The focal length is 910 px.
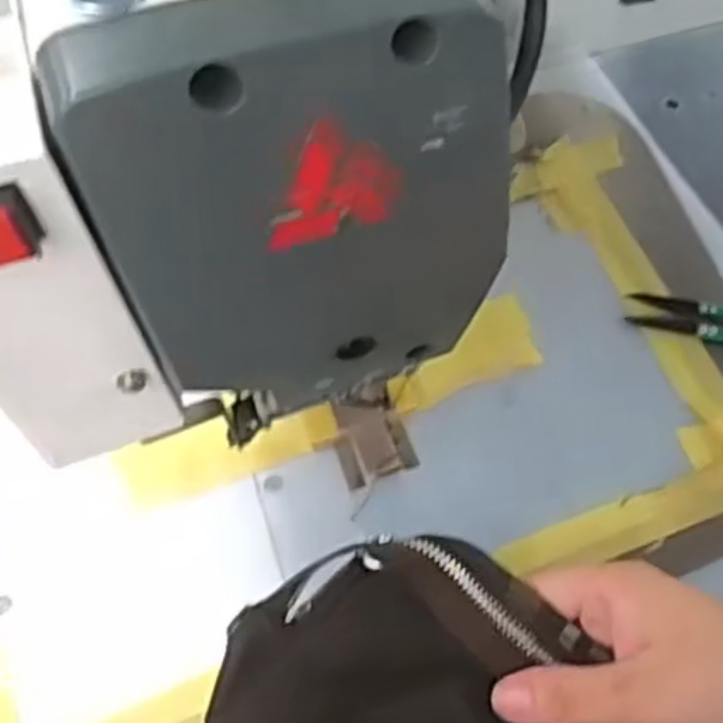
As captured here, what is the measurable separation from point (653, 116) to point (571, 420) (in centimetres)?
22.7

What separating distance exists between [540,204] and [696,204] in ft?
0.30

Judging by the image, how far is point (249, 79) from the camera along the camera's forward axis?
0.22 m

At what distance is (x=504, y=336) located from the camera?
1.513 ft

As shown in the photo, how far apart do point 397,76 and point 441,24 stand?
0.02 m

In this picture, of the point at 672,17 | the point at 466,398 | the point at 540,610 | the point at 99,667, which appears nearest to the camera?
the point at 540,610

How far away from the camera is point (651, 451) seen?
1.383 feet

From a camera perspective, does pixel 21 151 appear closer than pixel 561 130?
Yes

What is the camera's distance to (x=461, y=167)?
0.831 feet

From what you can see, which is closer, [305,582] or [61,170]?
[61,170]

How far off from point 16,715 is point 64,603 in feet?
0.14

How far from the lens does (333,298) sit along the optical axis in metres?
0.28

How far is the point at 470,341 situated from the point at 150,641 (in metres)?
0.19

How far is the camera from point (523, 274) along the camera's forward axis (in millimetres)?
483

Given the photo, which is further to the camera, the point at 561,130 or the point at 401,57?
the point at 561,130

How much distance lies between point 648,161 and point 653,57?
0.336ft

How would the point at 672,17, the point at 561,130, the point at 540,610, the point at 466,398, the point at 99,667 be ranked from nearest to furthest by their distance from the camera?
the point at 540,610 → the point at 99,667 → the point at 466,398 → the point at 561,130 → the point at 672,17

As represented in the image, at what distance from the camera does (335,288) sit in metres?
0.28

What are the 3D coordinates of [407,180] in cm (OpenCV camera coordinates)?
(1.3, -5.1, 25.0)

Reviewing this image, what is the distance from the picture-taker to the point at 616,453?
1.395 ft

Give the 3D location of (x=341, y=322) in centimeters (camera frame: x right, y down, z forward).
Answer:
(-0.5, -1.3, 29.5)

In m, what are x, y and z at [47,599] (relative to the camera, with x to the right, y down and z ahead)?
(-0.126, 0.097, 0.420)

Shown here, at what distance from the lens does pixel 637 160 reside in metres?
0.51
